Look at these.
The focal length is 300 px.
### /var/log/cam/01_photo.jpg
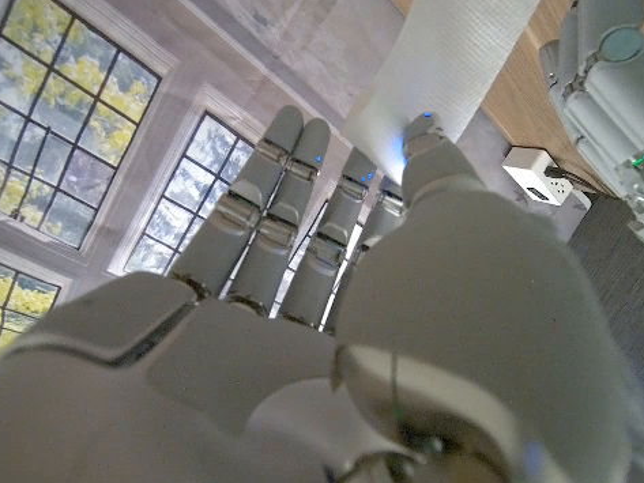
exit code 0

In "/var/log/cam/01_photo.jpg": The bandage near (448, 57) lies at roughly 11.8 cm from the camera.
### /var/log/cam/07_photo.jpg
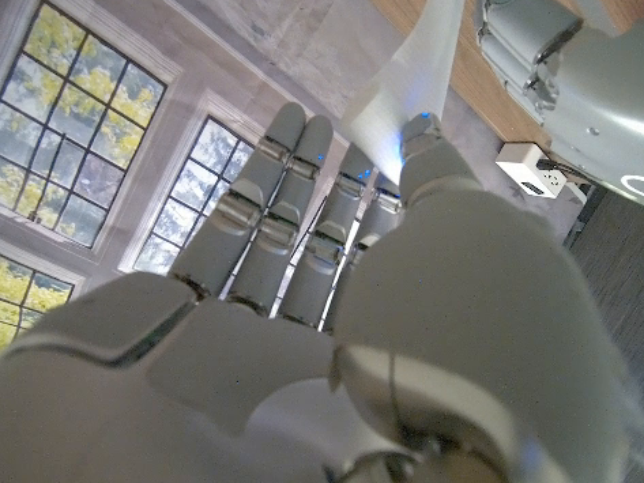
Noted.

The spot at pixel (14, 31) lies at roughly 38.4 cm from the camera.
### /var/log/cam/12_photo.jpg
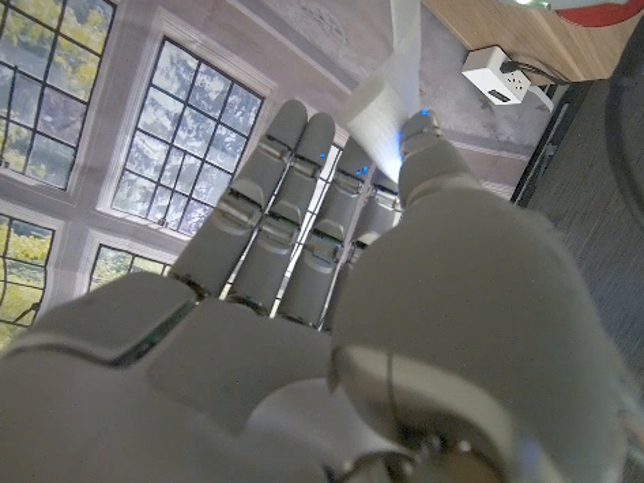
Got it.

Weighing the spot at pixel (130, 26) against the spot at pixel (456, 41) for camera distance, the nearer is the spot at pixel (130, 26).
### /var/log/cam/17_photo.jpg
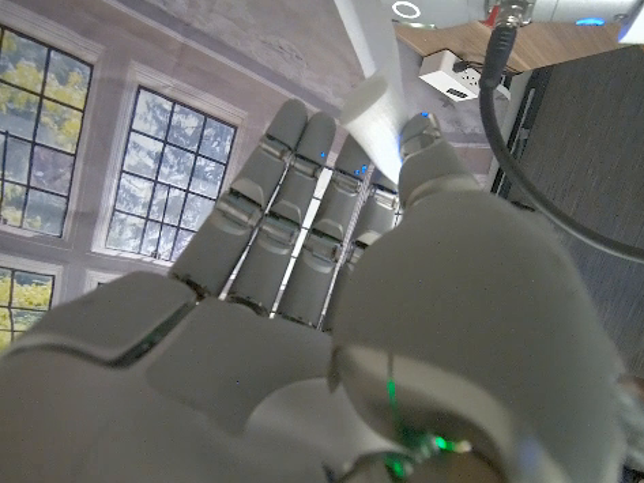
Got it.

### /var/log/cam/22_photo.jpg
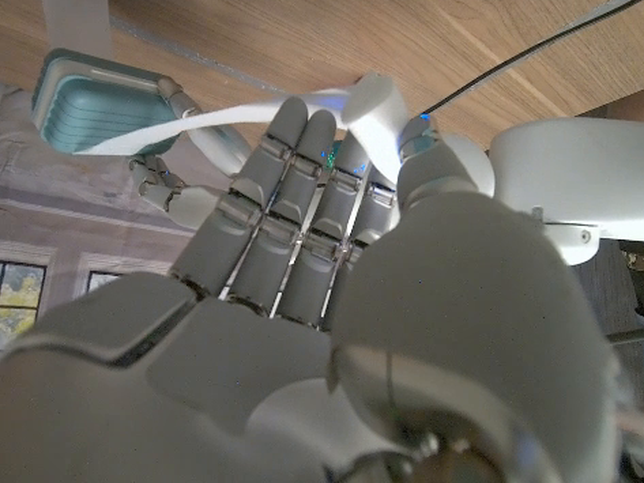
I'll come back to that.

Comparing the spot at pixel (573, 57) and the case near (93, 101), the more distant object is the spot at pixel (573, 57).
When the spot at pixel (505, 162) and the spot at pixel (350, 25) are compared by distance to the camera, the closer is the spot at pixel (505, 162).
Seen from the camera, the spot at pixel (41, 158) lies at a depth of 53.8 cm.
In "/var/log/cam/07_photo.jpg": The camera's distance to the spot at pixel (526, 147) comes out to 65.0 cm.
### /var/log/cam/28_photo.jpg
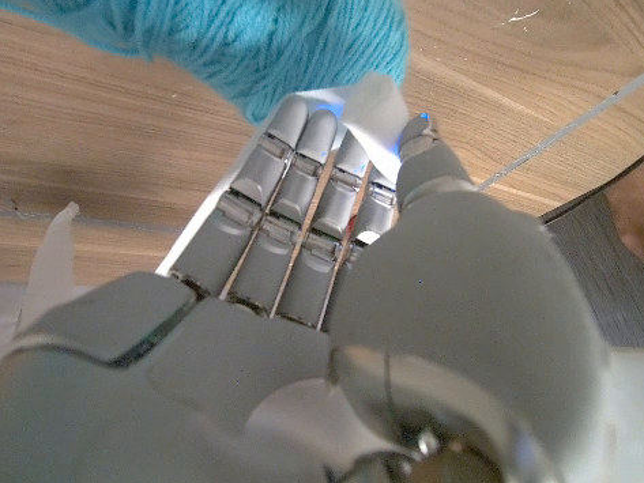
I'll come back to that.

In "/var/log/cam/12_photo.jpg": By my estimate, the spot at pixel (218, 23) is 48.2 cm from the camera.
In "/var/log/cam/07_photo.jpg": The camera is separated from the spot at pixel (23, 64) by 39.3 cm.
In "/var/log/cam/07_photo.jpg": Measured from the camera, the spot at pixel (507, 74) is 16.6 cm away.
